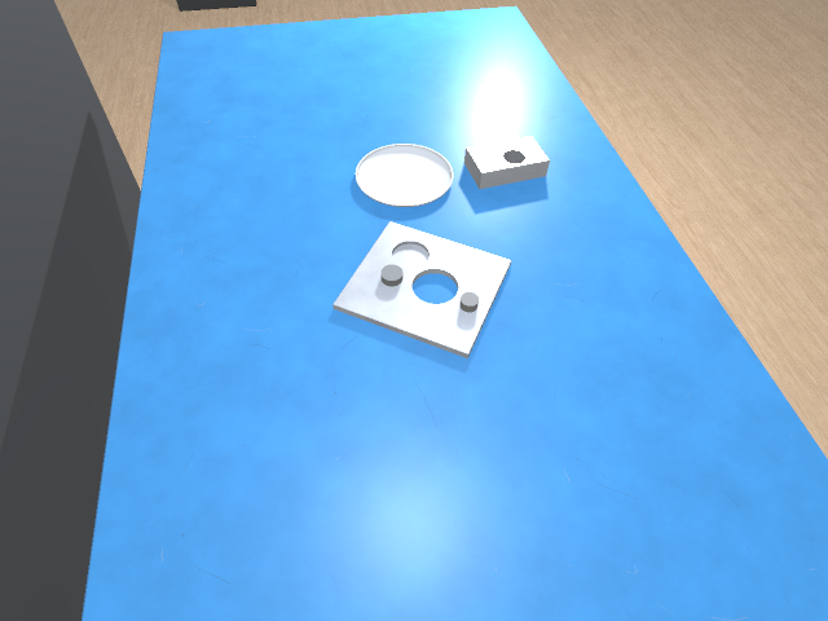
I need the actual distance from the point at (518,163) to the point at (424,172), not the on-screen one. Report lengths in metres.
0.131
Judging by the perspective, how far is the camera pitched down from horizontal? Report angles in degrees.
52
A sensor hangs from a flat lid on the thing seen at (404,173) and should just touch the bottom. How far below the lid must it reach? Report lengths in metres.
0.007
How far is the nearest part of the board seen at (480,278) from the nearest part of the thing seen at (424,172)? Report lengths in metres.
0.029
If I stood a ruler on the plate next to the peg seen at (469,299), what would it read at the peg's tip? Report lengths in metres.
0.011
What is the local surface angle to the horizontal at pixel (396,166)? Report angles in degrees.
0
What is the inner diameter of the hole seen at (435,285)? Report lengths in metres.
0.055
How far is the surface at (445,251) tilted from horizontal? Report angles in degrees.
0
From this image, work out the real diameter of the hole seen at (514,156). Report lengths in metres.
0.030
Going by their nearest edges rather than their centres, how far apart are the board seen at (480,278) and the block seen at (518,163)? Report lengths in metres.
0.119
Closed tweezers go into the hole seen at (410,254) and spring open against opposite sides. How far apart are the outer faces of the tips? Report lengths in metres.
0.047
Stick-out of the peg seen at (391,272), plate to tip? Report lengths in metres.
0.010
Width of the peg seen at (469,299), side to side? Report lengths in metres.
0.021
